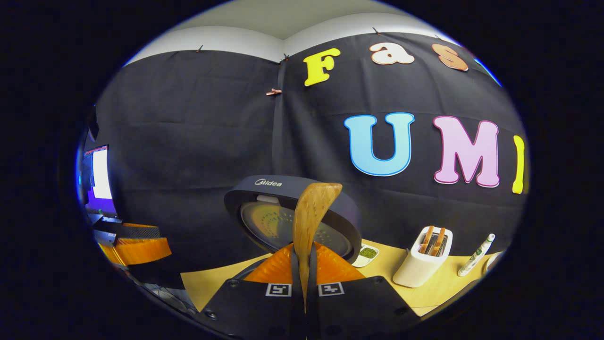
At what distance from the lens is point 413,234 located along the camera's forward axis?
20.44 inches

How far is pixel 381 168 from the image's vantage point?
23.73 inches

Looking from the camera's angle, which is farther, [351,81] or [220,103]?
[220,103]

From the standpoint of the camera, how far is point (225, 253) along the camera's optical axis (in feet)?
3.06

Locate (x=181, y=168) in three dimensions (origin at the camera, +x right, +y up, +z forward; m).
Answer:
(-0.717, 0.031, 0.700)

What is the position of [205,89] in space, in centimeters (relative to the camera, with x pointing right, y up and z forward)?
(-61.8, 60.3, 67.8)

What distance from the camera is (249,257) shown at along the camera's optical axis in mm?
1090

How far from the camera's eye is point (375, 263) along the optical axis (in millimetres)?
429

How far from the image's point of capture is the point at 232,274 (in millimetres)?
364

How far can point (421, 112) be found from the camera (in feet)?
1.46

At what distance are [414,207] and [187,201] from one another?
4.040 feet

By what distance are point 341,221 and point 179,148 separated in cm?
94.2

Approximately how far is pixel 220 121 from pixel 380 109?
35.90 inches

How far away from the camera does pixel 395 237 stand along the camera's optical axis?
22.63 inches

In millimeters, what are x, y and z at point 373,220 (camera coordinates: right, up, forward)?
(341, -256, 641)

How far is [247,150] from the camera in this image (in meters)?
0.99

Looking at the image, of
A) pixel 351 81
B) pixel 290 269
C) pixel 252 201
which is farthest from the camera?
pixel 351 81

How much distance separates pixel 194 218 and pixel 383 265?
1083 millimetres

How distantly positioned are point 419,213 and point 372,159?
1.163ft

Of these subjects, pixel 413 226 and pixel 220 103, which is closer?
pixel 413 226

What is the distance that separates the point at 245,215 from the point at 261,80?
1144mm

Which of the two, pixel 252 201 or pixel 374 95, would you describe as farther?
pixel 374 95

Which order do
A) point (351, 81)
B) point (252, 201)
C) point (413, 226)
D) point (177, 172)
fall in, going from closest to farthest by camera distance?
1. point (252, 201)
2. point (413, 226)
3. point (351, 81)
4. point (177, 172)
